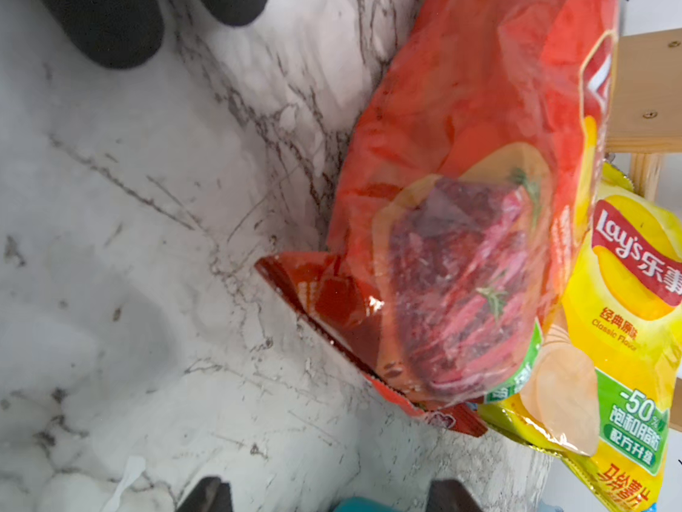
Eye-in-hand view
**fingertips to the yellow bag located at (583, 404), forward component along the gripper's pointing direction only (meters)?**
0.10 meters

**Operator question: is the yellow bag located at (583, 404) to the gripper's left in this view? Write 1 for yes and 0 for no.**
0

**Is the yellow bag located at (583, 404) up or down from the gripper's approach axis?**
down

